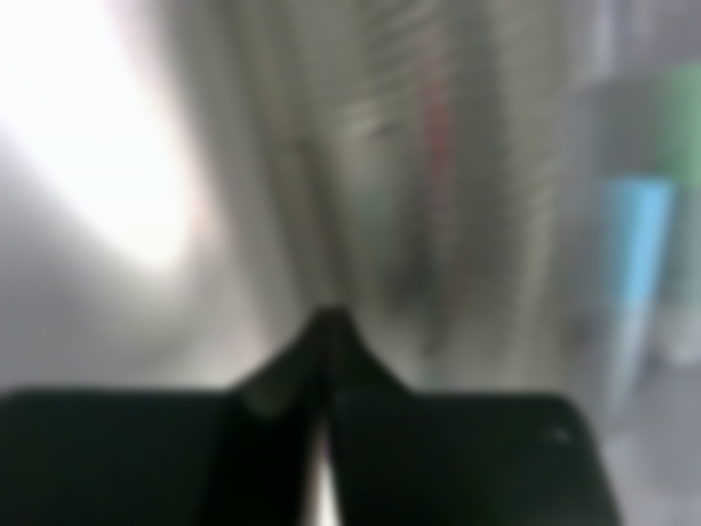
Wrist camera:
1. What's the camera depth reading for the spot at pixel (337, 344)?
The spot at pixel (337, 344) has a depth from the camera of 106 mm.
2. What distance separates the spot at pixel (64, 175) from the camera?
Seen from the camera, the spot at pixel (64, 175) lies at a depth of 162 mm.
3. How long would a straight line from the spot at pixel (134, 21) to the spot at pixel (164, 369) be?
The real-world distance between the spot at pixel (134, 21) and the spot at pixel (164, 369) is approximately 145 mm.
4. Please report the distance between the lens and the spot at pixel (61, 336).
Along the camera's viewing axis, the spot at pixel (61, 336) is 169 mm out.
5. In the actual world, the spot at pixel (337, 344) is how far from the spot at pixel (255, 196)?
From the spot at pixel (337, 344) to the spot at pixel (255, 196) it is 116 mm.
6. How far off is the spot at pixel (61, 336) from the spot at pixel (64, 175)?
The distance of the spot at pixel (64, 175) from the spot at pixel (61, 336) is about 63 mm.
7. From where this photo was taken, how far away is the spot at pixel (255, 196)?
The distance from the camera to the spot at pixel (255, 196) comes out to 202 mm.
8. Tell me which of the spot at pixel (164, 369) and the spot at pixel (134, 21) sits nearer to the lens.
Of the spot at pixel (164, 369) and the spot at pixel (134, 21), nearest the camera position is the spot at pixel (134, 21).
